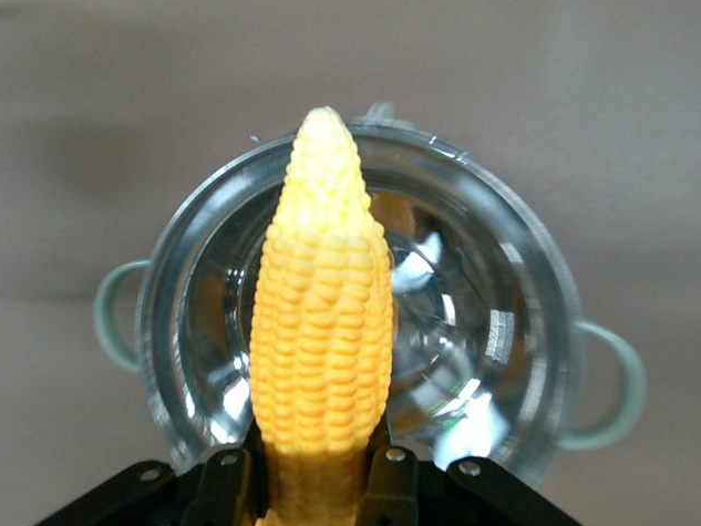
- Tell which is farther away: pixel (559, 236) or the corn at pixel (323, 318).
- Pixel (559, 236).
- Find out if pixel (628, 106) is farther than 22 cm from the camera
Reply YES or NO.
- YES.
- Looking at this photo, what's the depth of pixel (468, 250)? Answer in cm. A rough figure will do.
- ~26 cm.
- depth of pixel (635, 147)
Answer in cm. A rough figure will do.
- ~31 cm.
